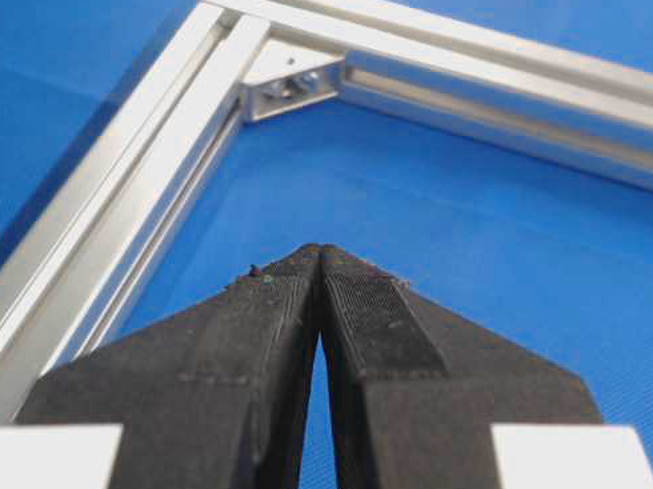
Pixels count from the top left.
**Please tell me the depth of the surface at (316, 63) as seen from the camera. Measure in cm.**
30.6

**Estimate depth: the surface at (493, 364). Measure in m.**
0.084

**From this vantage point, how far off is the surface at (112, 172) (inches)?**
10.5

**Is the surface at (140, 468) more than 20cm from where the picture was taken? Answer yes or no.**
no

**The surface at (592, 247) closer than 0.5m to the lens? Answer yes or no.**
yes

